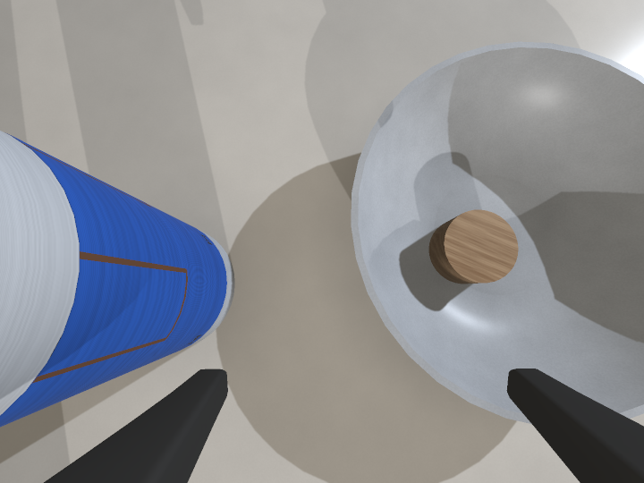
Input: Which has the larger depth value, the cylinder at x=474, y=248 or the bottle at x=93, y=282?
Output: The cylinder is farther.
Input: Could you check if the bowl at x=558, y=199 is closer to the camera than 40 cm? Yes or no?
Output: yes
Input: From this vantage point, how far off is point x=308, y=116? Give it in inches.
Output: About 7 in from the camera.
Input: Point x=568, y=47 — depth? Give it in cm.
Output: That's 15 cm.
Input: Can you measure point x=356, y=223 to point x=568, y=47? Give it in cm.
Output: Approximately 13 cm.
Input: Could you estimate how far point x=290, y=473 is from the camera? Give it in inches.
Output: Maybe 6 in.
